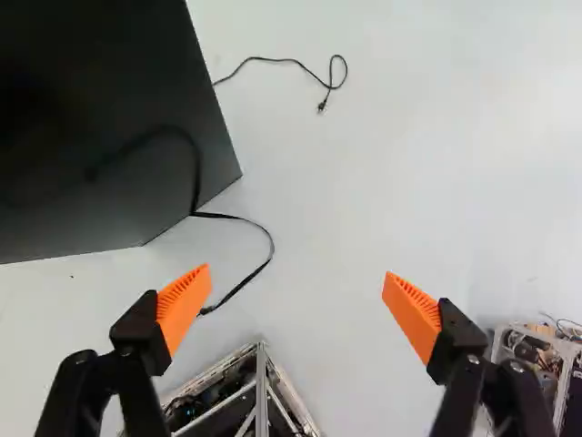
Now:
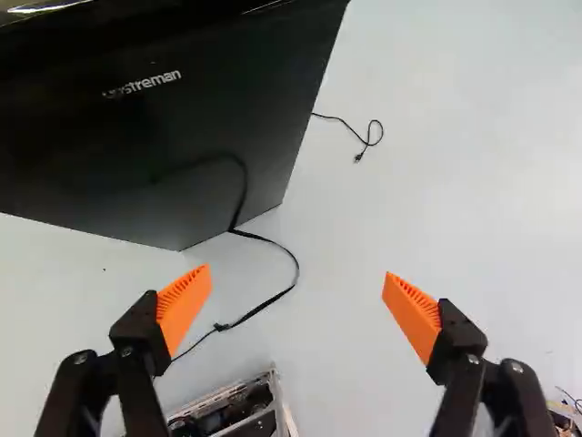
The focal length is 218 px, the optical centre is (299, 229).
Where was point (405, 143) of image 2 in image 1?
[373, 79]
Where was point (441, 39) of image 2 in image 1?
out of view
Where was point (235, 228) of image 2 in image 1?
[198, 210]
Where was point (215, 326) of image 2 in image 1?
[201, 310]
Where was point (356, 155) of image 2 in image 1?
[319, 103]
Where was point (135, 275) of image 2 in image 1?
[103, 277]
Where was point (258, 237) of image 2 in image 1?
[224, 215]
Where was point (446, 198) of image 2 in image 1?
[422, 139]
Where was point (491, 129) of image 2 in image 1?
[471, 48]
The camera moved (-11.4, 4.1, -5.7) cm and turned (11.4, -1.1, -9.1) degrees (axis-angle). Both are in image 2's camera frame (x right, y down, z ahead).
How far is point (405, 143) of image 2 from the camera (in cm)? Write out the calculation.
Match in image 1: (373, 79)
Lens distortion: small
Corrected for the turn = (373, 79) rotated by (-11.4, 1.1, 9.1) degrees = (388, 147)
Shift in x = 388 - 405 = -17 px
Pixels from centre = 388 - 299 = 89 px
Depth = (focal length * move right - pixels from centre * move ahead) / shift = (218 * (-11.4) - 89 * (-5.7)) / (-17) = (-2485.2 - (-507.3)) / (-17) = -1977.9 / (-17) = 116.3 cm
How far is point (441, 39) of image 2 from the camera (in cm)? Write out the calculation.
Match in image 1: out of view, so can't triangulate
Depth ~ 139.3 cm
